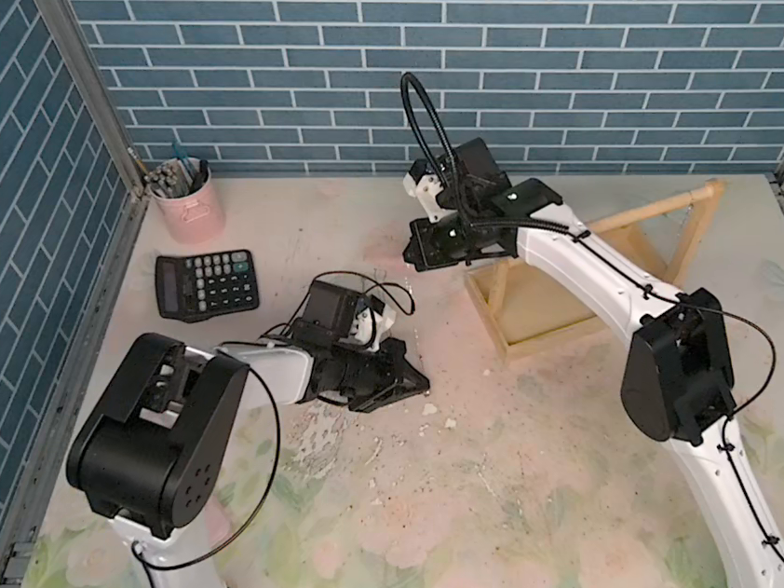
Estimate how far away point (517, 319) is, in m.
1.02
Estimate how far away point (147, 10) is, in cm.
101.3
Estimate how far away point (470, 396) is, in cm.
96.4
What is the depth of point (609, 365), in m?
1.00
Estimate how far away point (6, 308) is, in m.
0.90
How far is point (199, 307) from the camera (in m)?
1.03
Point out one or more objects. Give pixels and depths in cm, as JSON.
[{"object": "pink pen holder cup", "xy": [196, 217], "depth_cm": 107.1}, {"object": "wooden jewelry display stand", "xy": [528, 312], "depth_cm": 102.6}, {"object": "black desk calculator", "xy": [191, 286], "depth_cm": 105.1}, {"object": "pens in pink cup", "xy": [183, 174], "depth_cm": 108.8}]
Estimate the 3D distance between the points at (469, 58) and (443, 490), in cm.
63.9
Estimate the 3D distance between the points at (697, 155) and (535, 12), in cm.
43.6
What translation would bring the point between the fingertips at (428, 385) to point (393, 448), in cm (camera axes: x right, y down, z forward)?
-4.7, 7.9, -2.6
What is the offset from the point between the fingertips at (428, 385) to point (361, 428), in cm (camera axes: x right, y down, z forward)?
-9.1, 5.6, -0.9
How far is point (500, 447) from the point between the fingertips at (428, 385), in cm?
12.7
